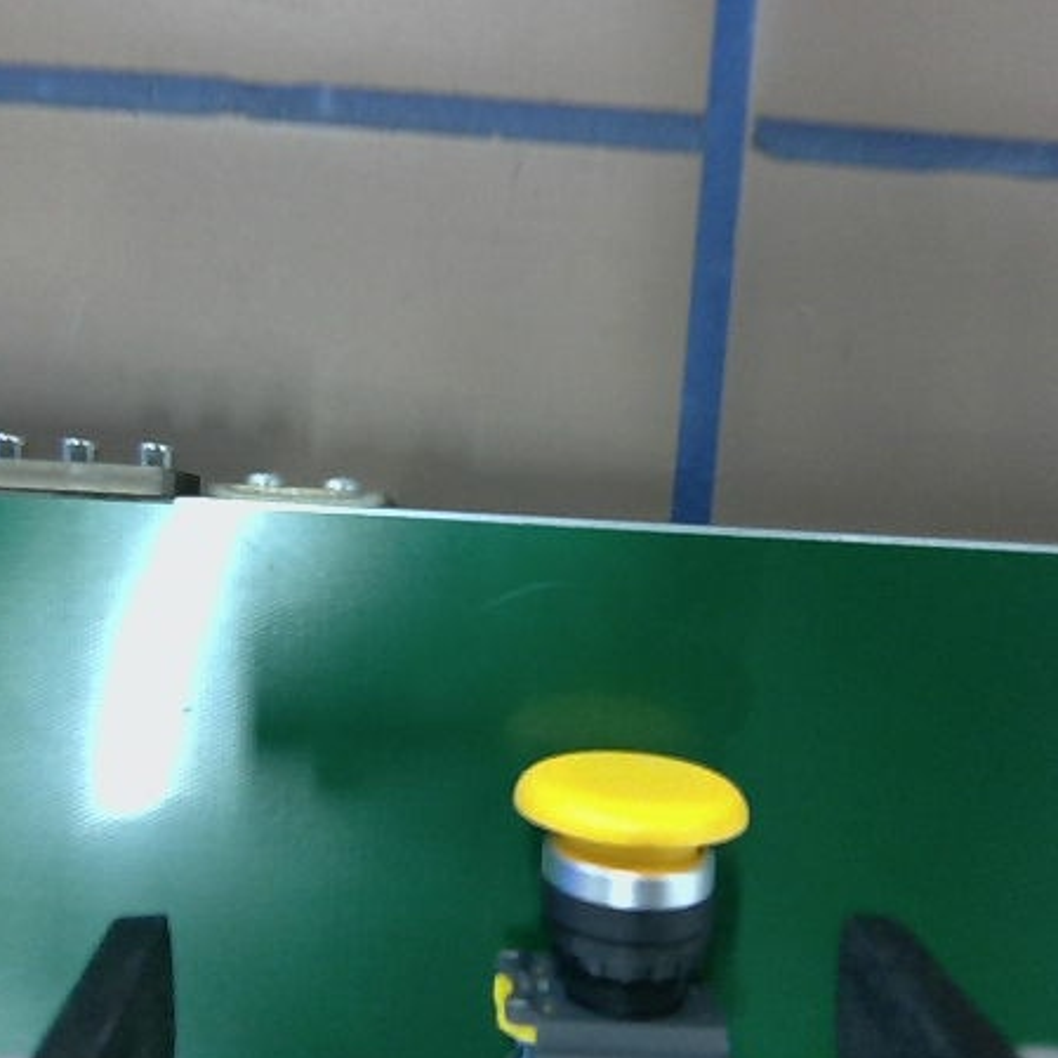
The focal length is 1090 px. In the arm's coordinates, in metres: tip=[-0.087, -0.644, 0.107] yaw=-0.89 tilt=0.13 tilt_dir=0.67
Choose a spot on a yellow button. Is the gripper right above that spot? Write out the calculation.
Yellow button: at (630, 811)
Where the gripper would land: (497, 849)
Offset right in the image ≈ 0.023 m
Offset up in the image ≈ 0.010 m
Image right, in the arm's axes = (cos(yaw), sin(yaw)) = (cos(-0.89), sin(-0.89)) = (0.629, -0.777)
Image up, in the arm's axes = (-sin(yaw), cos(yaw)) = (0.777, 0.629)
Move = offset right * image right + offset up * image up = 0.023 * (0.629, -0.777) + 0.010 * (0.777, 0.629) = (0.022, -0.012) m
New position = tip + move = (-0.087, -0.644) + (0.022, -0.012) = (-0.065, -0.656) m
Distance to move = sqrt(0.022^2 + (-0.012)^2) = 0.025 m
Lined up (within 0.02 m)? 0.025 >= 0.02, so no
